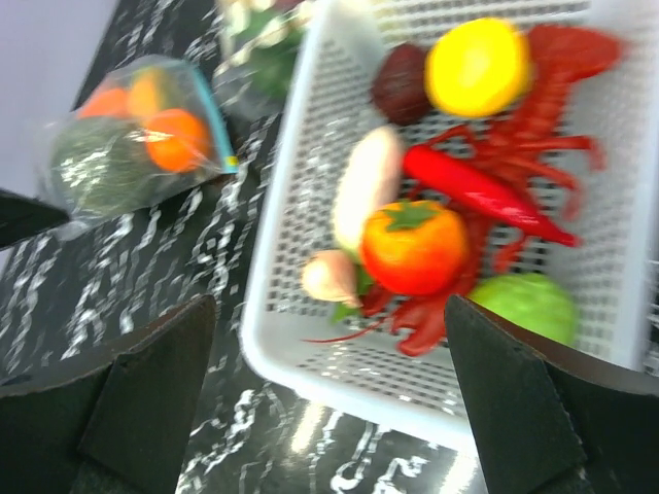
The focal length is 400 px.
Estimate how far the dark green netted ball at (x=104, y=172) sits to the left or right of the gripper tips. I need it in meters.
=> Left 0.252 meters.
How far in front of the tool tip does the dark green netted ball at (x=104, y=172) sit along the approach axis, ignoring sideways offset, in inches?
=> Around 10.8 inches.
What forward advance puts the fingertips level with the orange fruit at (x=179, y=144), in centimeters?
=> Around 30.2 centimeters.
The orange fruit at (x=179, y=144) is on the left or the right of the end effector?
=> Left.
